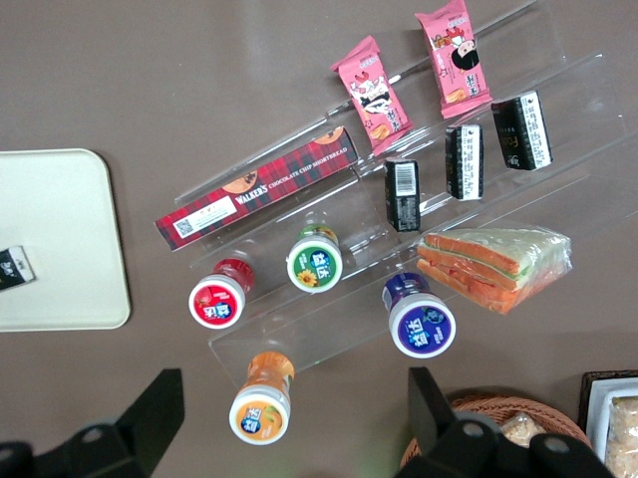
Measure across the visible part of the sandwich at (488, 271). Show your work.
Real size ≈ 13.4 cm
Endpoints: (423, 271), (567, 271)
Size in the image = 567 - 423 = 144 px
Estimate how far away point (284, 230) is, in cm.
53.4
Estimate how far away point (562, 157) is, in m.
0.515
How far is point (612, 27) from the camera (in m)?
0.477
